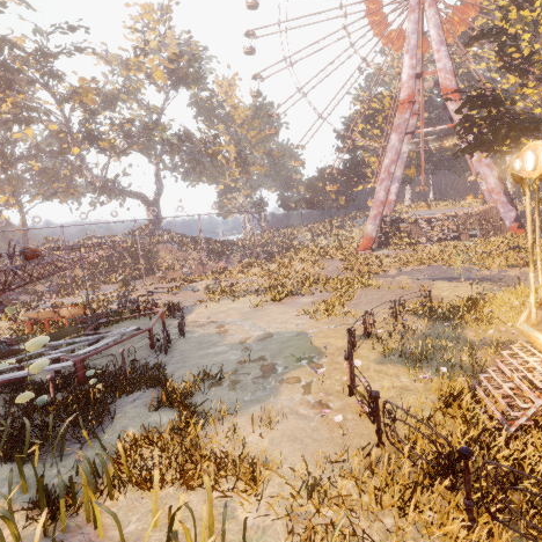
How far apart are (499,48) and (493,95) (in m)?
5.21

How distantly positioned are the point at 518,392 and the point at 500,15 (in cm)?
2761

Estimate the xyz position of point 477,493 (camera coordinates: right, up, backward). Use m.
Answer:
(2.89, -3.09, -5.11)

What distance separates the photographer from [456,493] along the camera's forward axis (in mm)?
5171

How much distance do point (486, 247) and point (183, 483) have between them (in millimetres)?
31906

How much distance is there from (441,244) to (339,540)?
35672 millimetres

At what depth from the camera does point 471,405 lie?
24.4 feet

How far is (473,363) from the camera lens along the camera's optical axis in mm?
9866

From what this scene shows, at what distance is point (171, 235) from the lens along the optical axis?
4932 cm

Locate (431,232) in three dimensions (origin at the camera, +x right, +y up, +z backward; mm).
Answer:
(17063, 4131, -37997)

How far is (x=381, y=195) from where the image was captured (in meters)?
38.8

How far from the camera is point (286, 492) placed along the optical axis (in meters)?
6.09

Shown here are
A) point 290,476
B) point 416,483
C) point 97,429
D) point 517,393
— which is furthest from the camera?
point 97,429

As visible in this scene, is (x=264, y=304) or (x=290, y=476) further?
(x=264, y=304)

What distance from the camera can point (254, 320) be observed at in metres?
16.9

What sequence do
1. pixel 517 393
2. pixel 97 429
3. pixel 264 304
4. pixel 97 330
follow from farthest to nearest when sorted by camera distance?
pixel 264 304 → pixel 97 330 → pixel 97 429 → pixel 517 393

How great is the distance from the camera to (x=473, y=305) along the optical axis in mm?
13796

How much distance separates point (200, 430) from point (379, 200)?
3522 centimetres

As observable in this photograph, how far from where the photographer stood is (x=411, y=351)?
1101 cm

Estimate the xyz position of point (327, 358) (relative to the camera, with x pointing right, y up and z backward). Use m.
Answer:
(1.73, -2.63, -11.27)

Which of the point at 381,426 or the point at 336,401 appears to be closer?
the point at 381,426

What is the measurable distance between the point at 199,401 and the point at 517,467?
22.6ft

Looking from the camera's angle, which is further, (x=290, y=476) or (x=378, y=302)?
(x=378, y=302)
